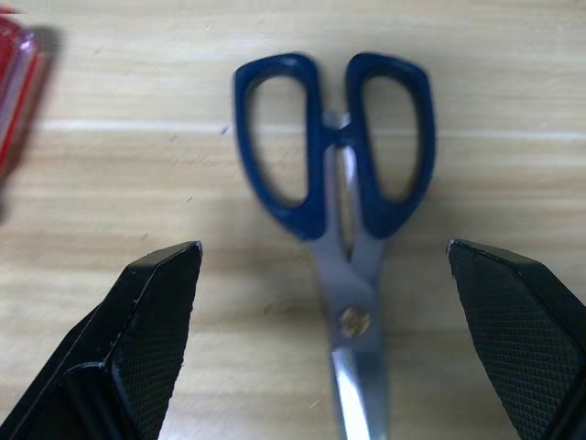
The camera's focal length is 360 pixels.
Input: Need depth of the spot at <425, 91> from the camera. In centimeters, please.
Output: Somewhere near 15.7 centimetres.
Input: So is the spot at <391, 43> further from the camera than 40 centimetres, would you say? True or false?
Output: false
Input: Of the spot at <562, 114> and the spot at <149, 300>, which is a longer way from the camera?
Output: The spot at <562, 114>, by depth.
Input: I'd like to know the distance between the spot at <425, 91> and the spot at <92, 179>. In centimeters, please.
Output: Somewhere around 14.4 centimetres.
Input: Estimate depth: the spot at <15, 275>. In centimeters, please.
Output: 12.9 centimetres from the camera.
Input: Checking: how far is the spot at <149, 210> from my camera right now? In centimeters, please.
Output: I'd say 13.8 centimetres.
